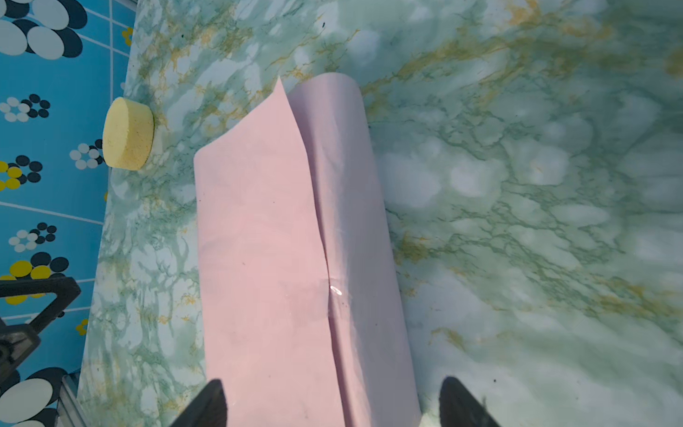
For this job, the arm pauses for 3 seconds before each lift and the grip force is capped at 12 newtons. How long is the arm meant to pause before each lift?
The arm is meant to pause for 3 seconds before each lift.
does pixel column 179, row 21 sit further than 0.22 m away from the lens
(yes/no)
yes
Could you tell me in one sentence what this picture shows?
A folded pale pink sheet lies on a green marble-patterned surface near a yellow, sponge-like round piece, with blue patterned tiles along the left side and dark gripper tips at the bottom edge.
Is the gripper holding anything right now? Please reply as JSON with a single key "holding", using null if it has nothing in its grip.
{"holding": null}
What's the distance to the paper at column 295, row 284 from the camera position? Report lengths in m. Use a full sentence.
The paper at column 295, row 284 is at a depth of 0.176 m.
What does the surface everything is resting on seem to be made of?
Marble or a marble-look material
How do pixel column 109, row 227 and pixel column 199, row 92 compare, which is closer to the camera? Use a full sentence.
For pixel column 109, row 227 versus pixel column 199, row 92, closer to the camera is pixel column 199, row 92.
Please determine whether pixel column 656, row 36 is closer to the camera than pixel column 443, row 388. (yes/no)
no
